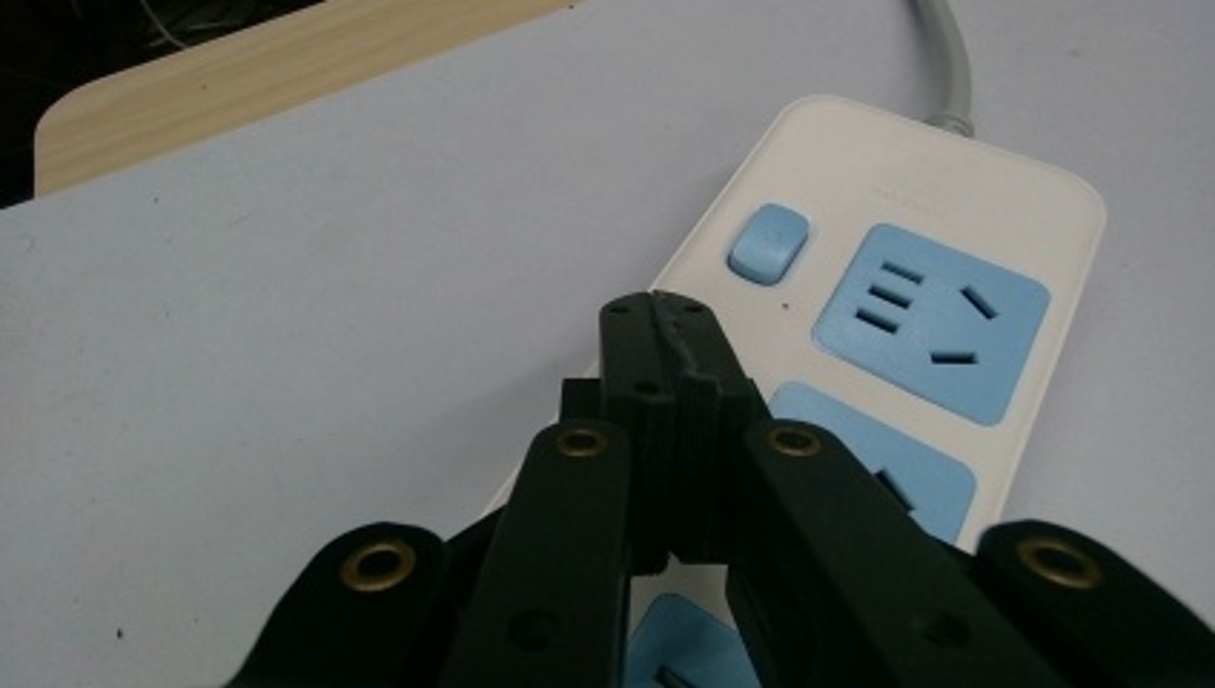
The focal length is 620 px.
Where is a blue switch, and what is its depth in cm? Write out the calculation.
Pixel: (772, 242)
Edge pixels: (743, 227), (793, 261)
Apparent size = sqrt((793 - 743)**2 + (261 - 227)**2) = 60 px
True size ~ 1.2 cm
Distance from the camera = focal length * true size / apparent size = 620 * 1.2 / 60 = 12.4 cm
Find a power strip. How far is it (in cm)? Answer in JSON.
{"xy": [921, 288], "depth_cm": 11.6}
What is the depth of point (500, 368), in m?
0.150
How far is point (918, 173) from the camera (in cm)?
13.0
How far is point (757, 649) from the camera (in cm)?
7.1
